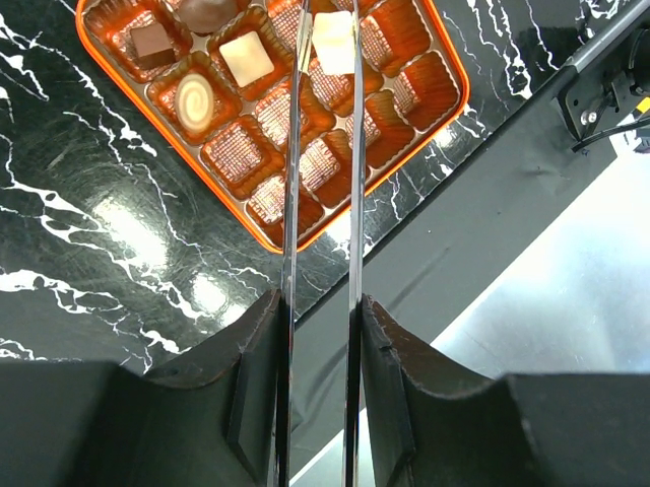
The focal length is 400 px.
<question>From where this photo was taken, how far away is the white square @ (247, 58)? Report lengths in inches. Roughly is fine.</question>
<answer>about 10 in</answer>
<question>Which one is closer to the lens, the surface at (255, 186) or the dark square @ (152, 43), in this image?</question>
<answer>the dark square @ (152, 43)</answer>
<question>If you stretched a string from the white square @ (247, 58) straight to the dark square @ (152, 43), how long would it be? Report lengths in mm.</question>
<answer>about 58 mm</answer>
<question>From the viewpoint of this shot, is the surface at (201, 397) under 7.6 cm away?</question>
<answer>yes</answer>
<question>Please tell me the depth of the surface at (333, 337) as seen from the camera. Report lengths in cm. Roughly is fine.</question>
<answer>about 36 cm</answer>
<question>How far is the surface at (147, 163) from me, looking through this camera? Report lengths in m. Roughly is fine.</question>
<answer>about 0.28 m</answer>
